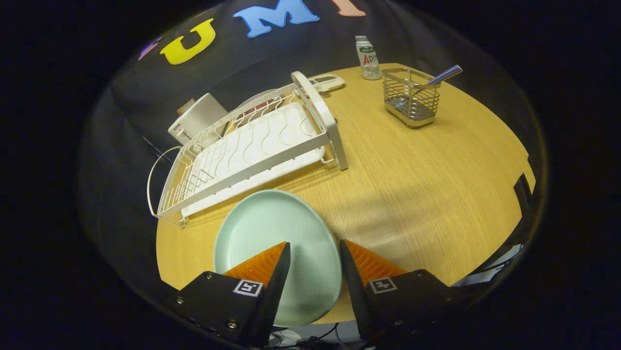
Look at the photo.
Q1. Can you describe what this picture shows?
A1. A gripper with orange-lined fingers reaches over a pale green plate on a wooden table, with a white dish rack, a wire basket and a white bottle nearby and colourful letters against a dark background.

Q2. which of the pale green plate at (271, 233) and the white dish rack at (252, 146) does the camera see from farther away
A2. the white dish rack

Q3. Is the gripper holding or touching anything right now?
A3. Its fingers are open over a pale green plate, and it's not clear whether they are touching it.

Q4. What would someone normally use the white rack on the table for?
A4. It is normally used to hold washed dishes while they drain and dry.

Q5. Which is farther out, the wooden table at (427, 184) or the point at (401, 127)?
A5. the point at (401, 127)

Q6. What's the camera's distance to the spot at (196, 119)? (Unit: cm)
A6. 33.8 centimetres

